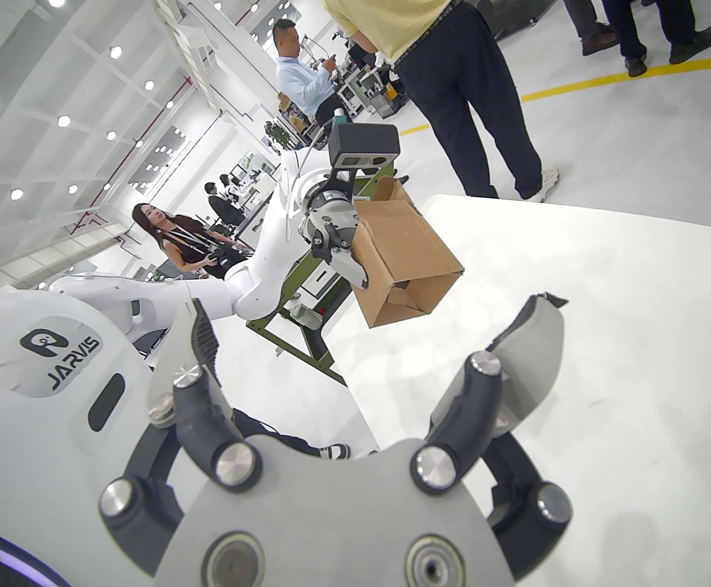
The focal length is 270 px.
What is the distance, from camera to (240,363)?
280.7 cm

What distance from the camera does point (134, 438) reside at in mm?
258

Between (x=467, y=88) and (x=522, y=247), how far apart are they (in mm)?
842

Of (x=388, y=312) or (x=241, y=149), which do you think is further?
(x=241, y=149)

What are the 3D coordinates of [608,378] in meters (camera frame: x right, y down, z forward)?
(0.346, 0.131, 0.318)

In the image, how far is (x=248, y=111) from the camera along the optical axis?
18.703ft

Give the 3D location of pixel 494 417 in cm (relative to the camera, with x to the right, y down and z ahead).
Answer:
(3.8, 3.5, 6.5)

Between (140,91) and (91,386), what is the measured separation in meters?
6.402

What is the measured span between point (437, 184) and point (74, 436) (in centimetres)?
225.2

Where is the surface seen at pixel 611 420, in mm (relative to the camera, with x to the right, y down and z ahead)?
(330, 175, 293)

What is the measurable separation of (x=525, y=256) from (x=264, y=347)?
8.252 ft

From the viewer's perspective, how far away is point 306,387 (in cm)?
180.2

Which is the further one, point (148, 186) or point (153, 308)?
point (148, 186)

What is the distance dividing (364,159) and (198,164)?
21.904 feet

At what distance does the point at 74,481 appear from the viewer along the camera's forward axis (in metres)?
0.186

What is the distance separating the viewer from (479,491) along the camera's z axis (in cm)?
35.5

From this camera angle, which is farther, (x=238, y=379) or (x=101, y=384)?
(x=238, y=379)

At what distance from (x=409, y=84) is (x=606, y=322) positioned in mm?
1116

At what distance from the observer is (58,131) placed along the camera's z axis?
139.19 inches

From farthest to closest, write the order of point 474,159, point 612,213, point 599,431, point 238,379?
1. point 238,379
2. point 474,159
3. point 612,213
4. point 599,431

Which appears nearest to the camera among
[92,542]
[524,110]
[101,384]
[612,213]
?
[92,542]

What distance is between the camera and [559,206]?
503mm

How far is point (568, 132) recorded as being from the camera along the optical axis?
1370mm
